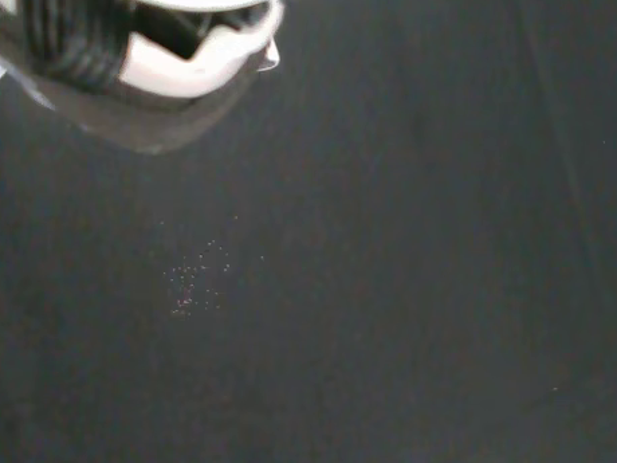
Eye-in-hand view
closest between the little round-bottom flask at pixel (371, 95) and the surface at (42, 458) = No little round-bottom flask visible.
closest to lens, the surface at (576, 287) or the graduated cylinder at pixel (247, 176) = Not found.
